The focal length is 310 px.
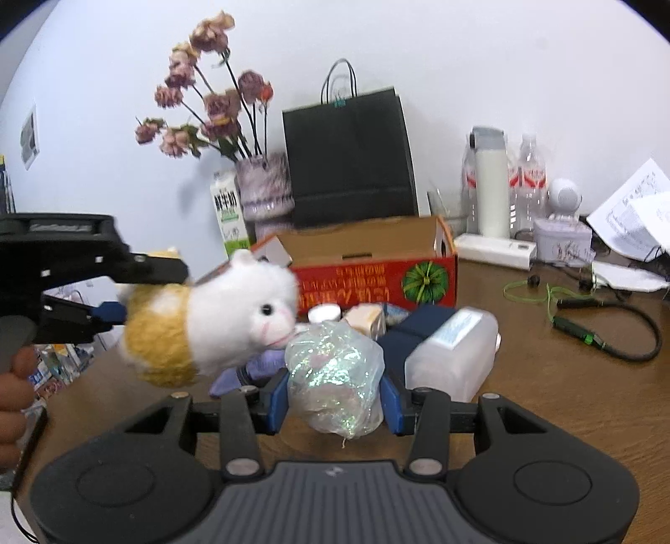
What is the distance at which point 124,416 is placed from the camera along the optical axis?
27.7 cm

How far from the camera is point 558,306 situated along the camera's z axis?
318 mm

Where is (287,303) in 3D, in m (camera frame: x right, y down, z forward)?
(-0.028, 0.002, 0.174)

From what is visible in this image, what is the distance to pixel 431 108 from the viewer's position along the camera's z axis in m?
0.565

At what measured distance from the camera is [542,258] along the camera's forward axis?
437 mm

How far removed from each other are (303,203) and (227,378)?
1.464ft

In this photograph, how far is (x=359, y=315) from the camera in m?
0.318

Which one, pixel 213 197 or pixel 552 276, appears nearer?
pixel 552 276

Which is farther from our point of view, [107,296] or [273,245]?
[107,296]

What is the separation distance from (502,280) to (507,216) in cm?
17.0

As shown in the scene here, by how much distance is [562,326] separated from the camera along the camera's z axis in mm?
279

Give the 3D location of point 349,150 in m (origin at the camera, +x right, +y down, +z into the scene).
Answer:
(0.025, -0.301, 0.570)

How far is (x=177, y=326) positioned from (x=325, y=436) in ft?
0.478

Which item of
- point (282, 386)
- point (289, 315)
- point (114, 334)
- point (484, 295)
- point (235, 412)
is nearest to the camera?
point (235, 412)

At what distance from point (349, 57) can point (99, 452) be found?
0.779 m

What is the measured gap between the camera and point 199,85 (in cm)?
65.3

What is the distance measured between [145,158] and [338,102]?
73.0 centimetres

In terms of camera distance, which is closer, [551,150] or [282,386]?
[282,386]

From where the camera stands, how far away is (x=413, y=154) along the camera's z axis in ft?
2.060

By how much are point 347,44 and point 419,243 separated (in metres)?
0.498

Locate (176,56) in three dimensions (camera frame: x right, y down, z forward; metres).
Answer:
(-0.340, -0.519, 0.439)

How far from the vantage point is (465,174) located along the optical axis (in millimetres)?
576

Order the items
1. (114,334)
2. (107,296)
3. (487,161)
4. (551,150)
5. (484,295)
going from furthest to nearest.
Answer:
1. (114,334)
2. (107,296)
3. (551,150)
4. (487,161)
5. (484,295)
